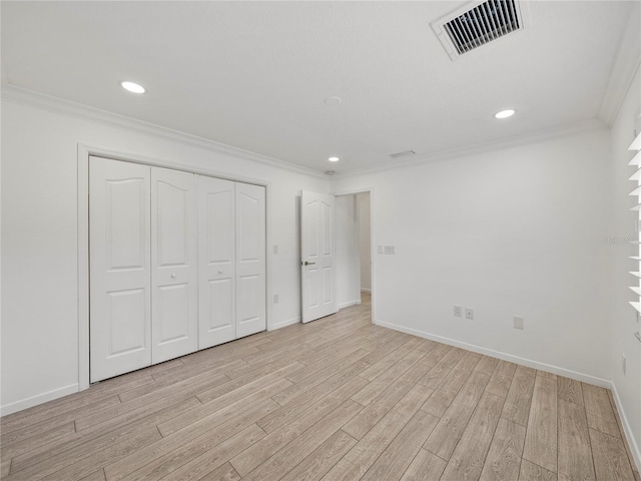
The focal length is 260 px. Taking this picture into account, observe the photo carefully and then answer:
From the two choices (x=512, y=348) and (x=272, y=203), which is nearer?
(x=512, y=348)

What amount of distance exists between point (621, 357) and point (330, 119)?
2.98 meters

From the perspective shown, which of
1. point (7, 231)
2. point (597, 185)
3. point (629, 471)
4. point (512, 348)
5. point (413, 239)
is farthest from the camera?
point (413, 239)

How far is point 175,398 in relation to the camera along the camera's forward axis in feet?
7.02

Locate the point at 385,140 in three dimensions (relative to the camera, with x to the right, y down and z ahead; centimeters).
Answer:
(73, -112, 294)

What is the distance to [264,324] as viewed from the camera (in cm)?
364

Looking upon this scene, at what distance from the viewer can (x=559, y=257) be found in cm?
252

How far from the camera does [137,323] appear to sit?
101 inches

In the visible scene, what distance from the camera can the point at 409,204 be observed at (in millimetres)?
3619

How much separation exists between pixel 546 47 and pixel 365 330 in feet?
10.9

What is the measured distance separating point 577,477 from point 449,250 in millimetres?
2178

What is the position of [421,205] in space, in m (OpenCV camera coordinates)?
(1.35, -0.47, 3.50)

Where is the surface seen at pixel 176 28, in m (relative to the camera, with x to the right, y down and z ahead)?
(-0.75, -1.11, 1.36)

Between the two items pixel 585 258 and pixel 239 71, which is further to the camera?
pixel 585 258

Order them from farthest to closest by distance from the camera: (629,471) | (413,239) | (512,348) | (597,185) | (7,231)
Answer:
1. (413,239)
2. (512,348)
3. (597,185)
4. (7,231)
5. (629,471)

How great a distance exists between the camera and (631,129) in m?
1.69

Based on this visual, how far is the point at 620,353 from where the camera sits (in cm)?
199

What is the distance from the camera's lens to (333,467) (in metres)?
1.49

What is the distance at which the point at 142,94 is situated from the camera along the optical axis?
6.60 feet

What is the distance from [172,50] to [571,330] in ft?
12.8

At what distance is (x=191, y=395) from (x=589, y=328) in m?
3.60

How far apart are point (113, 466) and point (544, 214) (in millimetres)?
3918
